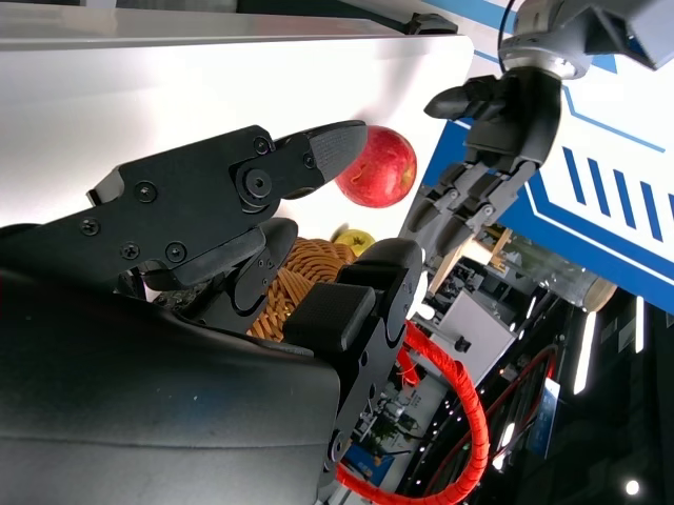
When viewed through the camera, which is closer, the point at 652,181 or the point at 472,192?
the point at 472,192

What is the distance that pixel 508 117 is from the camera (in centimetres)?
36.6

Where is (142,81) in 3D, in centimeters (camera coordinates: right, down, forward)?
(-7.7, -6.8, 16.2)

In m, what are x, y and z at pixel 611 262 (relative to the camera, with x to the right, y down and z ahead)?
(0.728, 0.019, 1.103)

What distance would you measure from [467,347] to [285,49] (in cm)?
162.1

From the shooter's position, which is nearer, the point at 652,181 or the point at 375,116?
the point at 375,116

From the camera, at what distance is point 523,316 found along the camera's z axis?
4762 millimetres

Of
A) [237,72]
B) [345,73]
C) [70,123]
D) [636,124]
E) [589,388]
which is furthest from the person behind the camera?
[589,388]

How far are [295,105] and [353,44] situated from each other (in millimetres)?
63

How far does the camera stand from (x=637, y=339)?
11.567 feet

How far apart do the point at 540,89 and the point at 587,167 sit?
742mm

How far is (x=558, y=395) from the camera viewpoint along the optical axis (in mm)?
3907

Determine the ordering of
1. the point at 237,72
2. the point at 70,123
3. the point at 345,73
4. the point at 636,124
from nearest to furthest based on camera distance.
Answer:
the point at 70,123, the point at 237,72, the point at 345,73, the point at 636,124

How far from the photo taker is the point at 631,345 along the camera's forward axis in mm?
3547

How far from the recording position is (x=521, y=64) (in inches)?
14.00

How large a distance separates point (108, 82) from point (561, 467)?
4.11 meters

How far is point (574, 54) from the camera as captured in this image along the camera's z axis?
0.32 metres

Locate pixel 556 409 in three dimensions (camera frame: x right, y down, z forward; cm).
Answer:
(203.4, 145.2, 386.2)

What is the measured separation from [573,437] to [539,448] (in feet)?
1.08

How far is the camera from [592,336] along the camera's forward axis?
4128 millimetres

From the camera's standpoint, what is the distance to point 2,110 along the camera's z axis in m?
0.13

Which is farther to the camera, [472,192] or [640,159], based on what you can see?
[640,159]

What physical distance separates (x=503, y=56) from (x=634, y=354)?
4.00 m
